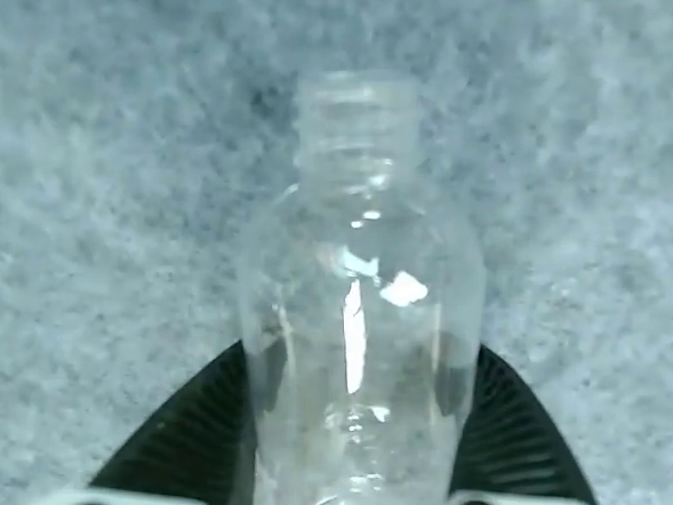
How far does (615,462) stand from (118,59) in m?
0.143

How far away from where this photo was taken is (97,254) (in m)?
0.118

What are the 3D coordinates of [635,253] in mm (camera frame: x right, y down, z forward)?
(59, 0, 101)

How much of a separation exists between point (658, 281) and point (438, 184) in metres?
0.050

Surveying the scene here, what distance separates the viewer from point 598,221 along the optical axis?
0.099 metres

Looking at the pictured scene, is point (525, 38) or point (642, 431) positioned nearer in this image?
point (525, 38)

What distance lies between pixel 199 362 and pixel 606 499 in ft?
0.359

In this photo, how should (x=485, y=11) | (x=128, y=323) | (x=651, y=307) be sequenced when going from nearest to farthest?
(x=485, y=11) < (x=651, y=307) < (x=128, y=323)

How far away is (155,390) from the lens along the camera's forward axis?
0.135 meters

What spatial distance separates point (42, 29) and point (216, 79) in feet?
0.110

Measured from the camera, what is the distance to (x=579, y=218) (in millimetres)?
99

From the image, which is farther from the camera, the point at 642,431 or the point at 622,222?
the point at 642,431

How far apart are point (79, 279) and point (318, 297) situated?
0.191ft

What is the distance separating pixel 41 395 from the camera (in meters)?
0.142

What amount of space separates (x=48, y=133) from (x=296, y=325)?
2.52 inches

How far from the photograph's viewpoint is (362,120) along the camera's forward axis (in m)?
0.096

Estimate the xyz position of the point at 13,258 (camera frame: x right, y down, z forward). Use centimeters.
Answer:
(-7.5, 0.1, 12.2)

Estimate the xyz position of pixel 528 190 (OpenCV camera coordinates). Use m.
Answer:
(0.037, -0.012, 0.098)

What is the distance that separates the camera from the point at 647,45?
85 millimetres

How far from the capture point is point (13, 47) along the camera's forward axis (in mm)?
99

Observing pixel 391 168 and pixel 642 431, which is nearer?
pixel 391 168

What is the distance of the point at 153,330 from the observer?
4.97 inches

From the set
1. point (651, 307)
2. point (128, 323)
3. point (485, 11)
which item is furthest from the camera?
point (128, 323)
